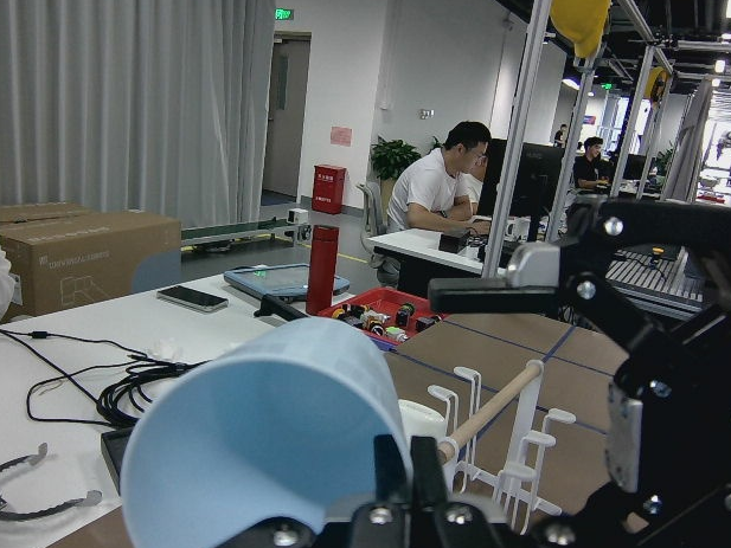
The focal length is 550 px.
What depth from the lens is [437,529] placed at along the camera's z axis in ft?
0.360

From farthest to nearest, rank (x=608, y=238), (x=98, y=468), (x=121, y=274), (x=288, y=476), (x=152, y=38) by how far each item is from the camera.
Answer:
(x=152, y=38)
(x=121, y=274)
(x=98, y=468)
(x=288, y=476)
(x=608, y=238)

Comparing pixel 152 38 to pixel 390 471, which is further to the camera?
pixel 152 38

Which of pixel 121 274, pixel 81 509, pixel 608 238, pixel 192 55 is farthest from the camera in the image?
pixel 192 55

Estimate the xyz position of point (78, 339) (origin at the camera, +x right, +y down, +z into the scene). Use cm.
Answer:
(-56.0, 12.7, 107.9)

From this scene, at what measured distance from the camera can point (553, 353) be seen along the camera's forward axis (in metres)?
1.121

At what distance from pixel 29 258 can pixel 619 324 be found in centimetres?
282.7

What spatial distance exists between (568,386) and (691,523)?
863 mm

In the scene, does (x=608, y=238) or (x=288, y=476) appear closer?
(x=608, y=238)

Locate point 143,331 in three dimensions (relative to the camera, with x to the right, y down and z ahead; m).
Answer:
(-0.461, 0.121, 1.148)

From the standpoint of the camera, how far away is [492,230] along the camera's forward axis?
1.325 m

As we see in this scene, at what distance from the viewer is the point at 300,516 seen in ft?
0.598

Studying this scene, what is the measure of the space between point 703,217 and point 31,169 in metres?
3.761

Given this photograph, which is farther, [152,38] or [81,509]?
[152,38]

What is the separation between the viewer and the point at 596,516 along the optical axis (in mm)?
193

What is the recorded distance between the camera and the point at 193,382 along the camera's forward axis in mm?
168

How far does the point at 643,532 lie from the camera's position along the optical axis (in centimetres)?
17.3

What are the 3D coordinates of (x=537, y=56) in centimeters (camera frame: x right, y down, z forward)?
(37.9, -48.1, 120.6)

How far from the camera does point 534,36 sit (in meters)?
1.190

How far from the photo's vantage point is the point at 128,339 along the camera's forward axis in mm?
1104

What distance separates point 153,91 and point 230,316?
10.082ft

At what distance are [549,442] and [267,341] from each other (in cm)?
40.0

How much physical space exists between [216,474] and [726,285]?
0.171 metres
